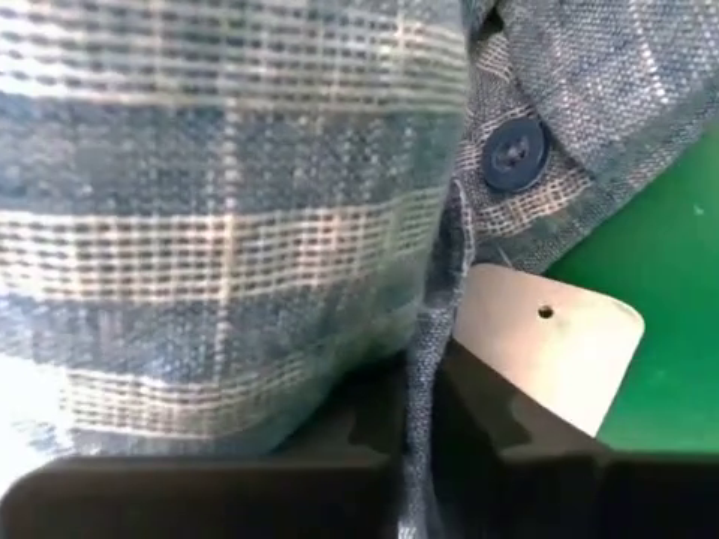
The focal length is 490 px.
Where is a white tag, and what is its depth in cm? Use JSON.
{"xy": [550, 331], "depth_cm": 11.0}
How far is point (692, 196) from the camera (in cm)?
9.5
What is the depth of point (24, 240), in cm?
5.2
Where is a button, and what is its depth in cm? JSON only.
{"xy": [516, 147], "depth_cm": 10.3}
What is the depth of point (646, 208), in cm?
10.0
